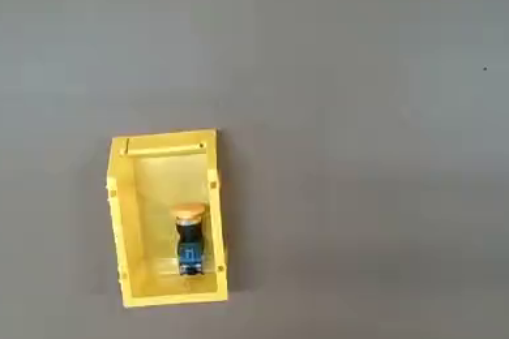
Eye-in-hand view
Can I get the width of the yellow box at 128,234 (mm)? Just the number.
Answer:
118
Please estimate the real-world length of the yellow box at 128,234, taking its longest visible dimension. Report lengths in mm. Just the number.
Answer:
187
